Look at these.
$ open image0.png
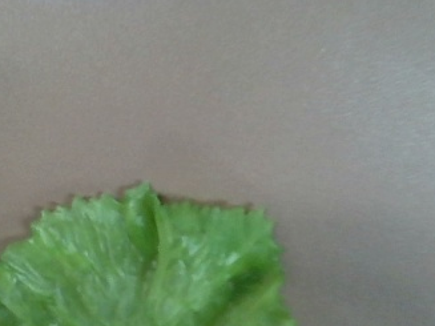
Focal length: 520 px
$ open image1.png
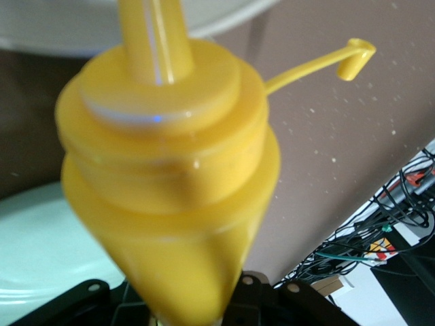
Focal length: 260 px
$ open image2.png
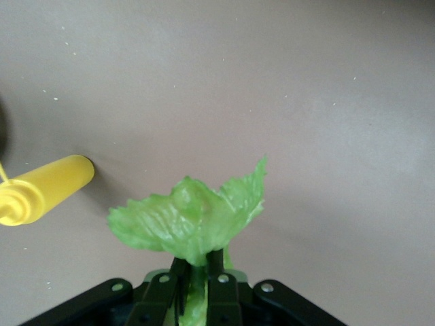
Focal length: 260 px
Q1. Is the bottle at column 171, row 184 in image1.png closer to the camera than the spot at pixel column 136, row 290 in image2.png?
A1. Yes

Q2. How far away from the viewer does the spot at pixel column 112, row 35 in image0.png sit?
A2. 17.3cm

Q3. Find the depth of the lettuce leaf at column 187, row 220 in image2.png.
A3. 14.8cm

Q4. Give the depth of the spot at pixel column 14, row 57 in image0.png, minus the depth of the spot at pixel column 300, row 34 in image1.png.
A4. 2.3cm

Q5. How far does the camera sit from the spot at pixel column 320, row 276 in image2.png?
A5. 44.0cm

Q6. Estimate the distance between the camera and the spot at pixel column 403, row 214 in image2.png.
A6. 42.4cm

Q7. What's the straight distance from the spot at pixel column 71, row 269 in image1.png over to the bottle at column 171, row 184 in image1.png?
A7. 20.6cm

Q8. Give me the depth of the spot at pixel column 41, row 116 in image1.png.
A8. 11.7cm

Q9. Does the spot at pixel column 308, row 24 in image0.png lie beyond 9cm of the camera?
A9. Yes

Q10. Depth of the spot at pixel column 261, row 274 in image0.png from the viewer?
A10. 18.7cm

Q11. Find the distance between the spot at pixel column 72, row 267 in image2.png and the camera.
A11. 42.3cm

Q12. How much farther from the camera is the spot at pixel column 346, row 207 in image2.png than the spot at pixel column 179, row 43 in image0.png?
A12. 24.1cm

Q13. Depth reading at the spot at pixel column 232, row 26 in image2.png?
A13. 36.1cm

